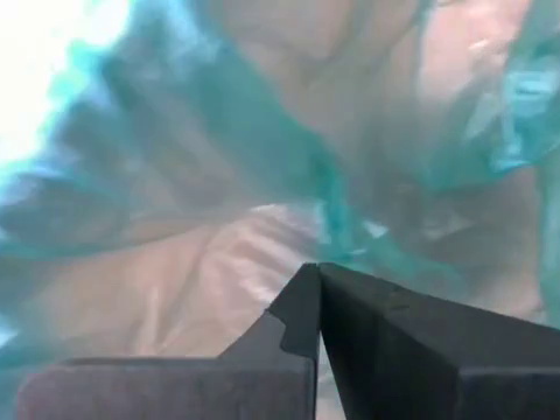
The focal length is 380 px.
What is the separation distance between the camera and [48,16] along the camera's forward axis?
32.4 cm

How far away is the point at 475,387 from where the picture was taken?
4.2 centimetres

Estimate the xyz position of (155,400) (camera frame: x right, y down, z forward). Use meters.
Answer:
(-0.012, 0.019, 0.037)

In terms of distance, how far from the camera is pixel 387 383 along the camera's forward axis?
0.064 metres

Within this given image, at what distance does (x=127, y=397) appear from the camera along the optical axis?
0.124ft

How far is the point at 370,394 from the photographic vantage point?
0.071 metres

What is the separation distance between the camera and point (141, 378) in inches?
1.47

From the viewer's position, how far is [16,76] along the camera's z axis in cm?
34.0

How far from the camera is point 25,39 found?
333 millimetres

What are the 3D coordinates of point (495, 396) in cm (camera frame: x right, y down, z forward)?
(2.4, 2.1, 4.2)
